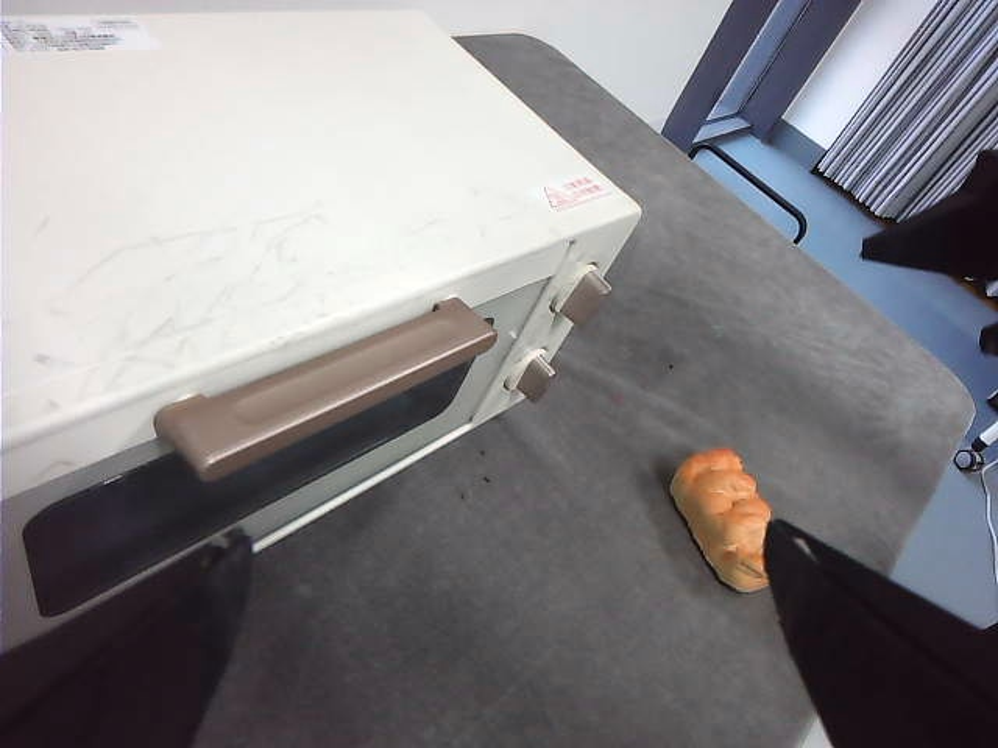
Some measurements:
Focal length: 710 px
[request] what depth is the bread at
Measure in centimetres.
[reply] 50.8 centimetres.
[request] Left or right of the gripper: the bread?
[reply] Right.
